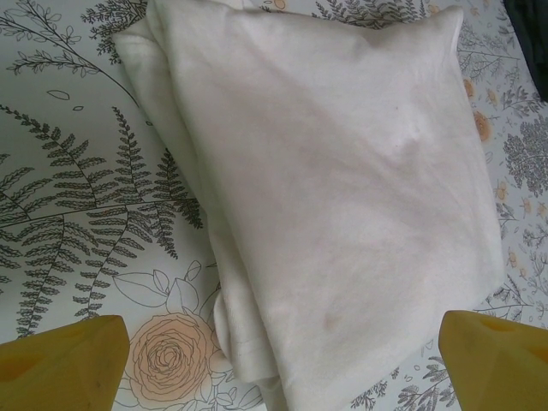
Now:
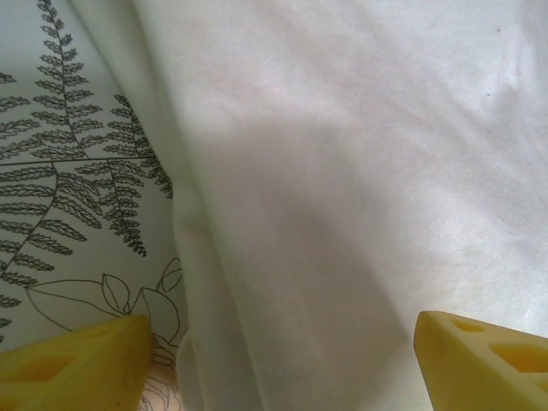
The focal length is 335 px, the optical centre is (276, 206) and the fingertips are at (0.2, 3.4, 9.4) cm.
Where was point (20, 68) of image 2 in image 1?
[107, 153]
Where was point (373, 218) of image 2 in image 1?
[322, 225]
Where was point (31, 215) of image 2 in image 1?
[114, 235]
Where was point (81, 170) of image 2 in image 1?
[140, 209]
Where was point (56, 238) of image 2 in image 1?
[127, 248]
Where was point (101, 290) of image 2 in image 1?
[153, 279]
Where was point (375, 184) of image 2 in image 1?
[321, 205]
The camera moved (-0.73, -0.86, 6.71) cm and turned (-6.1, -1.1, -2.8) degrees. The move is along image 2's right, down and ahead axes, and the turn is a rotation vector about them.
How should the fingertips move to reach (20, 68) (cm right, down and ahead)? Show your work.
Same point in image 1: (107, 153)
Lens distortion: small
With the camera's turn undone = (107, 153) rotated by (6.1, 1.1, 2.8) degrees = (115, 108)
Parallax in x = 115 - 20 = 95 px
Pixels from centre = 115 - 276 = -161 px
Depth = (focal length * move right - pixels from centre * move ahead) / parallax = (335 * (-0.73) - (-161) * 6.71) / 95 = (-244.55 - (-1080.31)) / 95 = 835.76 / 95 = 8.8 cm
Right of the camera = (x - centre x) * depth / focal length = (20 - 276) * 8.8 / 335 = -6.7 cm
Down from the camera = (y - centre y) * depth / focal length = (68 - 206) * 8.8 / 335 = -3.6 cm
Offset = (right, down, depth) - fingertips = (-6.7, -3.6, 8.8) - (0.2, 3.4, 9.4) = (-6.9, -7.0, -0.6) cm
Between the fingers? no
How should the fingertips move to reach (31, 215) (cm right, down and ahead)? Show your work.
Same point in image 1: (114, 235)
Lens distortion: small
With the camera's turn undone = (114, 235) rotated by (6.1, 1.1, 2.8) degrees = (122, 191)
Parallax in x = 122 - 31 = 91 px
Pixels from centre = 122 - 276 = -154 px
Depth = (focal length * move right - pixels from centre * move ahead) / parallax = (335 * (-0.73) - (-154) * 6.71) / 91 = (-244.55 - (-1033.34)) / 91 = 788.79 / 91 = 8.7 cm
Right of the camera = (x - centre x) * depth / focal length = (31 - 276) * 8.7 / 335 = -6.4 cm
Down from the camera = (y - centre y) * depth / focal length = (215 - 206) * 8.7 / 335 = 0.2 cm
Offset = (right, down, depth) - fingertips = (-6.4, 0.2, 8.7) - (0.2, 3.4, 9.4) = (-6.6, -3.2, -0.7) cm
Between the fingers? no
